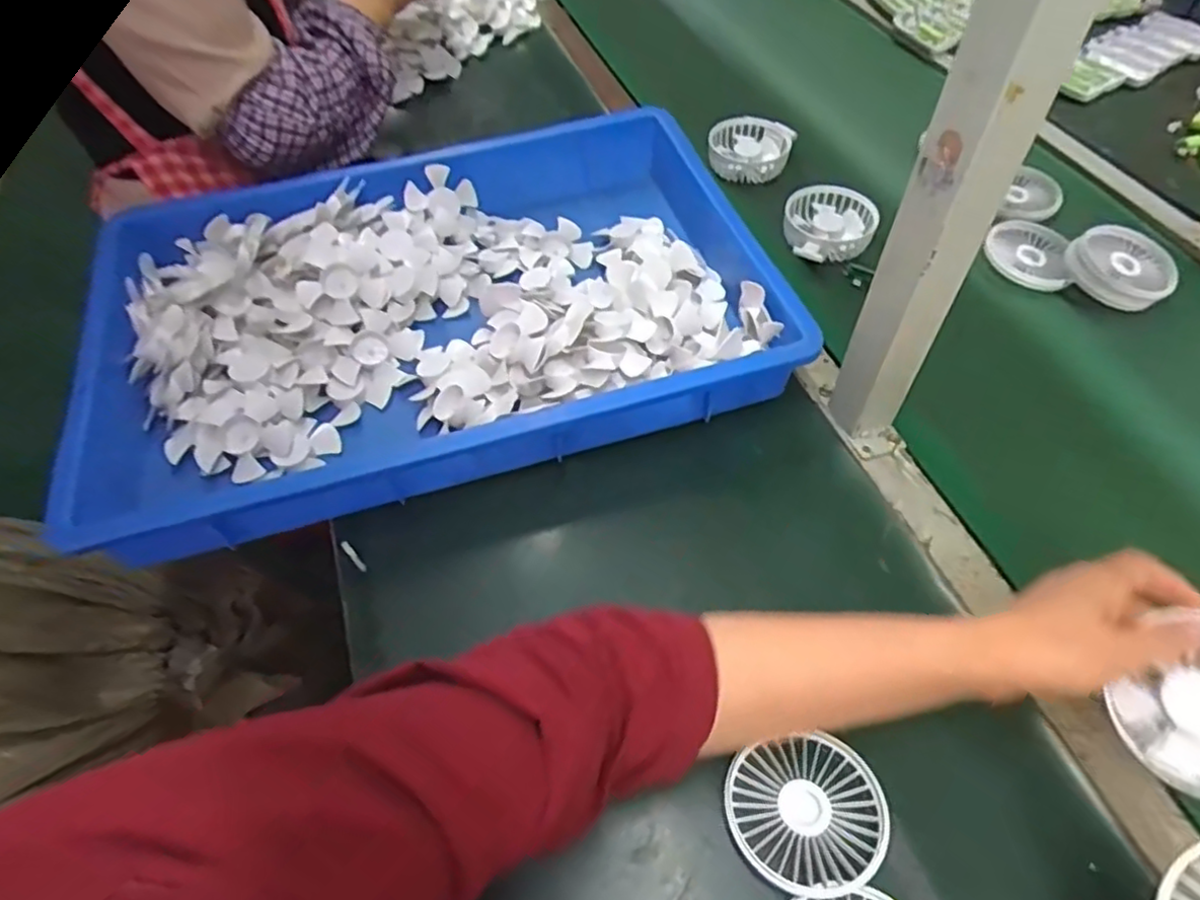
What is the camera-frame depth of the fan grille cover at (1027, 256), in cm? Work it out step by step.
Opposite edges: (982, 246), (1072, 282)
Real span across the line of sight ≈ 9.5 cm
Apparent span = sqrt((1072 - 982)^2 + (282 - 246)^2) = 97 px
Focal length ≈ 680 px
Distance from the camera = focal length * real span / apparent span = 680 * 9.5 / 97 = 66.6 cm
